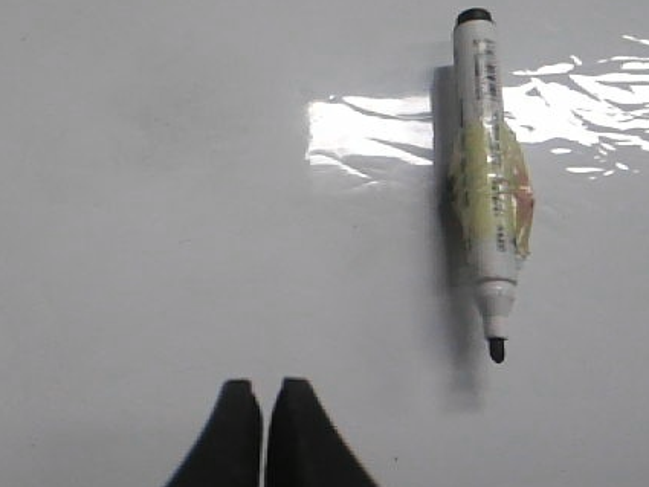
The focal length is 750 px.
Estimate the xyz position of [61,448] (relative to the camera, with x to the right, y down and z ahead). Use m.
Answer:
(-0.087, 0.068, 0.247)

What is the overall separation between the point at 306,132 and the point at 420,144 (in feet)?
0.145

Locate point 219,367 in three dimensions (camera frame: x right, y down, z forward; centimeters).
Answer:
(-3.7, 4.3, 26.0)

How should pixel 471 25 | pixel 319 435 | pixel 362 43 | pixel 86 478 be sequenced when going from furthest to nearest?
pixel 362 43 > pixel 471 25 > pixel 86 478 > pixel 319 435

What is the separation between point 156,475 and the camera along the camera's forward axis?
0.248 metres

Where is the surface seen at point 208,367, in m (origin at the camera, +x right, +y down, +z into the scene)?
(-0.040, 0.043, 0.260)

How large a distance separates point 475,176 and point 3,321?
17.2 centimetres

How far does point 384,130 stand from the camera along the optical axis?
29.2 cm

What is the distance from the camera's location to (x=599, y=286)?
0.279 meters

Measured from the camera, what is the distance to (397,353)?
26.6 cm

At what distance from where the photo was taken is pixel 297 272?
0.893ft

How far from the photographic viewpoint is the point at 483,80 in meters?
0.273

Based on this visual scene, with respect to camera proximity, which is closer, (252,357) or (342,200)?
(252,357)

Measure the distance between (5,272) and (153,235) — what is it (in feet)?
0.177

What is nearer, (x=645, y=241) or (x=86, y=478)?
(x=86, y=478)

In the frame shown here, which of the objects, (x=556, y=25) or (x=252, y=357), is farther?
(x=556, y=25)

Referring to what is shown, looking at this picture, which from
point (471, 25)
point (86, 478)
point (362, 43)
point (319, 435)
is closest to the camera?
point (319, 435)

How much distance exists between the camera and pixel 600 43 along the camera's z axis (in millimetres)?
310

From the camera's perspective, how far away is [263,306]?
0.268 metres

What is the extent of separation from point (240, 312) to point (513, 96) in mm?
136

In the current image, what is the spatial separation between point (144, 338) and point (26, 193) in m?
0.072

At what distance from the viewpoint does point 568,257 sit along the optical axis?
282 millimetres

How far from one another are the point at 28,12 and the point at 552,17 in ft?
0.698
